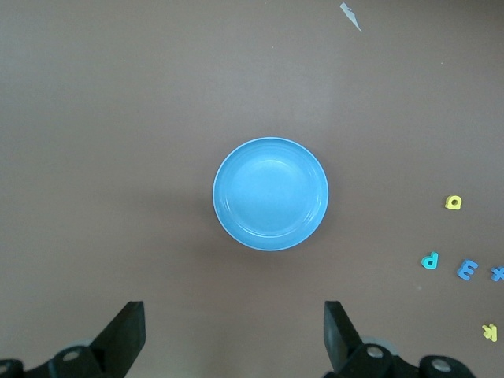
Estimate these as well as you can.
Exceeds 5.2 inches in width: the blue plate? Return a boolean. True
